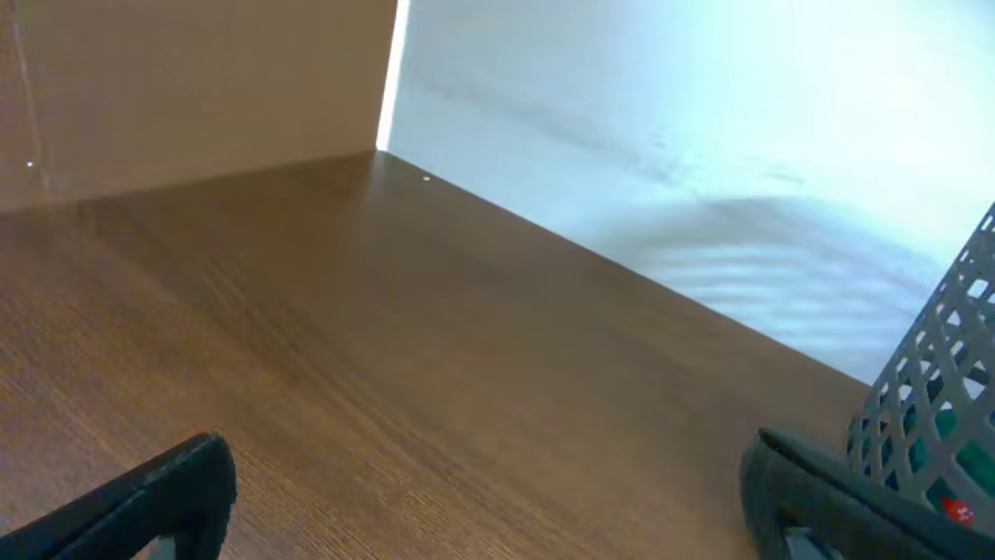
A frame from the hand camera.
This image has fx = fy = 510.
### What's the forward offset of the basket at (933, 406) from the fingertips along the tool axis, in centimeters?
approximately 16.9 centimeters

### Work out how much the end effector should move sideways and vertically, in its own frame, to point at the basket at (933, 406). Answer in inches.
right 10.4 inches, down 5.1 inches

